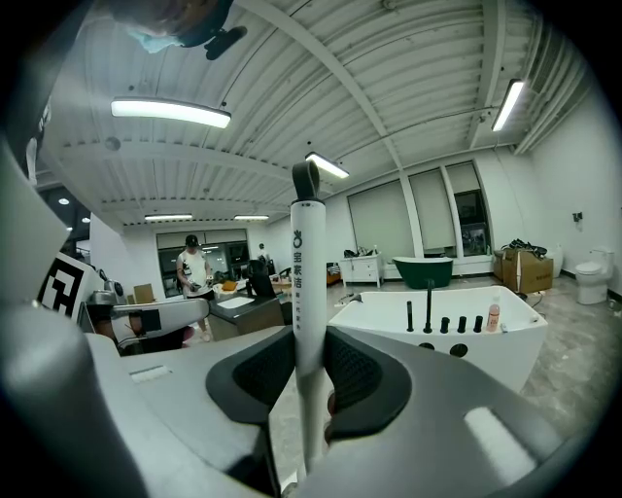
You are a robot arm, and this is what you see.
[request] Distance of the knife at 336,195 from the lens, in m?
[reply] not in frame
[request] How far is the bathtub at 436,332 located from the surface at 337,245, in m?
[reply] 3.80
